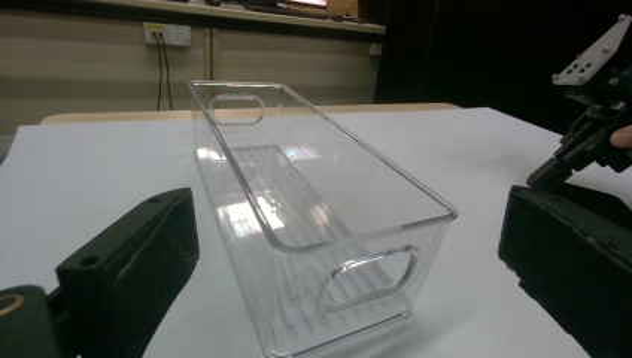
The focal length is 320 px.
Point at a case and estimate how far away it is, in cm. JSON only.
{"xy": [333, 221], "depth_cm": 27.0}
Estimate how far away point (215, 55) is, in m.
1.460
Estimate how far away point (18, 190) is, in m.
0.261
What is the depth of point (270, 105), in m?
0.355
